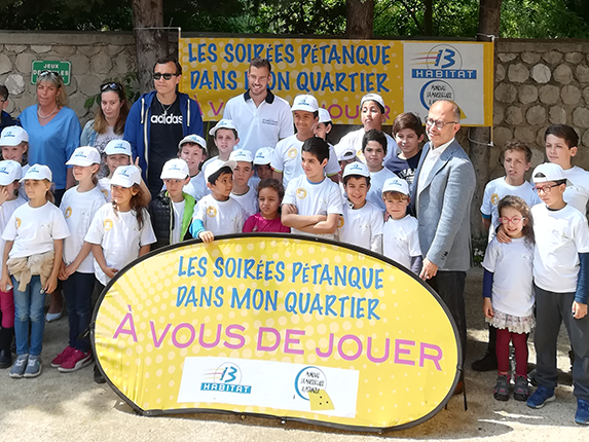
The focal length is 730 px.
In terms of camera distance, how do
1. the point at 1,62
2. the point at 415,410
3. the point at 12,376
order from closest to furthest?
the point at 415,410
the point at 12,376
the point at 1,62

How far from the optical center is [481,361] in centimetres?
512

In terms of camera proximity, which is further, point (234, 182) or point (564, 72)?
point (564, 72)

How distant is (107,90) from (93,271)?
4.67ft

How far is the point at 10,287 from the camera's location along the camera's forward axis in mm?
4821

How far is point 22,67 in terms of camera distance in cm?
793

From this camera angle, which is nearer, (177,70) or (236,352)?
(236,352)

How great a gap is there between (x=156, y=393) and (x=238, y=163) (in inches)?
62.3

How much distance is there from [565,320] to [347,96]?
402cm

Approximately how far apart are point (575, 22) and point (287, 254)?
7133mm

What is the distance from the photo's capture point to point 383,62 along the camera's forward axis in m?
7.79

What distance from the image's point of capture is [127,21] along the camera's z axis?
9504 mm

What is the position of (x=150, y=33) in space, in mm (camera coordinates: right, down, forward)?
(-1518, -1978, 7649)

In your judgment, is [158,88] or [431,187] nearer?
[431,187]

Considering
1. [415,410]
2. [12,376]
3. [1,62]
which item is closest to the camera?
[415,410]

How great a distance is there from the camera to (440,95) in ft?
25.8

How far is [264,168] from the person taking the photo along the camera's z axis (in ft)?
16.7

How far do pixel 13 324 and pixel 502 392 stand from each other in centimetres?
328

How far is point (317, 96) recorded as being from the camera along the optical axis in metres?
7.75

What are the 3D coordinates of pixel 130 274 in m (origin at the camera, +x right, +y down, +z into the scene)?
(-1.01, 0.33, 4.46)

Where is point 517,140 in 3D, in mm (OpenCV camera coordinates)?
(2586, -937, 8553)

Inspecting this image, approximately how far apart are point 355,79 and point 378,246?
11.5ft

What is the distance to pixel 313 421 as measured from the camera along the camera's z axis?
4.07 m
